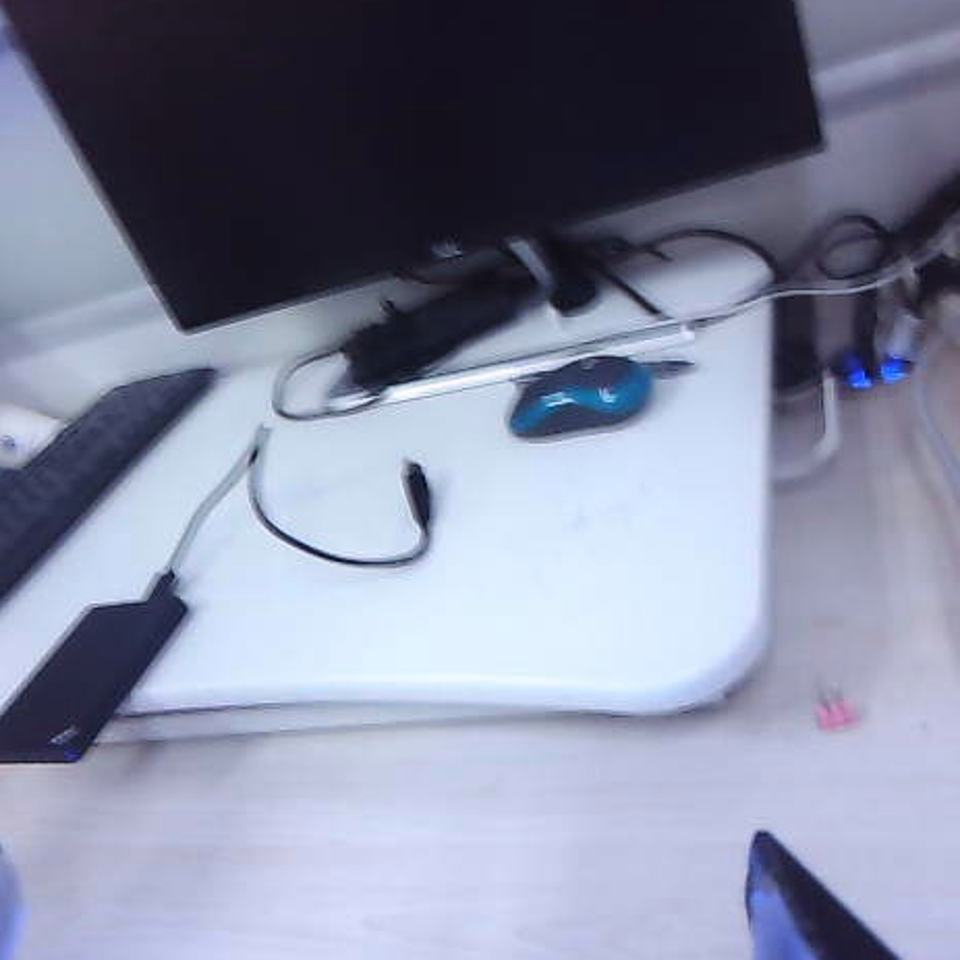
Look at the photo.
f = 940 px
portable hard drive position in the image: column 79, row 681
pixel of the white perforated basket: not in frame
physical length of the mouse (cm): 9
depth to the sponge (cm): not in this picture
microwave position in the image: not in view
